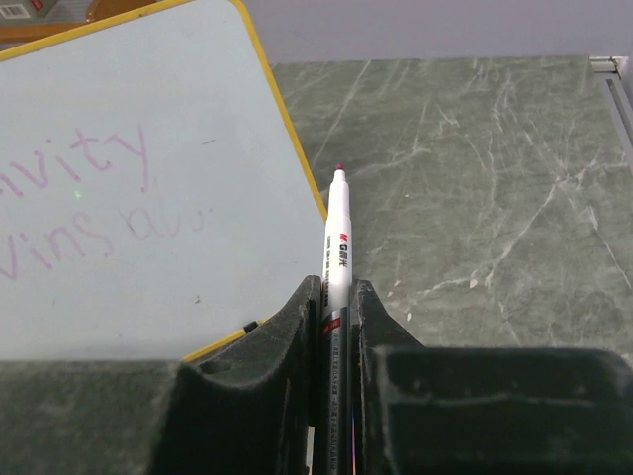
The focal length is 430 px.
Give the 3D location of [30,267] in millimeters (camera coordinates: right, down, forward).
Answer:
(-225, 24, 359)

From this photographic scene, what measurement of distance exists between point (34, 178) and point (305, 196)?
20.8 cm

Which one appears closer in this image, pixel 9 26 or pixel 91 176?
pixel 91 176

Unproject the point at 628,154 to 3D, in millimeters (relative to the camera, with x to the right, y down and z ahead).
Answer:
(381, -101, 487)

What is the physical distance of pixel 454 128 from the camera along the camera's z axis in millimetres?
550

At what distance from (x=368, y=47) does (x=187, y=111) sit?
398 mm

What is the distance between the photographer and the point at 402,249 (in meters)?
0.462

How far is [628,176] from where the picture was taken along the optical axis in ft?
1.526

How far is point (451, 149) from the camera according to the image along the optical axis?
0.531 metres

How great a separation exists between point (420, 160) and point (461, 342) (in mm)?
237

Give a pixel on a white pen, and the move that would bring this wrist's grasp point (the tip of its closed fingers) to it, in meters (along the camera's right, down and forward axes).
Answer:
(339, 228), offset (0.000, -0.021, 0.011)

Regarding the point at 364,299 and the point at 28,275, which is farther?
the point at 28,275

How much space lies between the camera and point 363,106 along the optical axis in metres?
0.601

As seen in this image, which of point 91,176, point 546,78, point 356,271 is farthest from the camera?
point 546,78

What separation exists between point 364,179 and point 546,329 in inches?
10.36

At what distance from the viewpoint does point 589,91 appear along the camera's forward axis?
1.808ft

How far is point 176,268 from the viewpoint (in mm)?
382

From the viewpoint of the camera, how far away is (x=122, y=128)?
0.347 metres
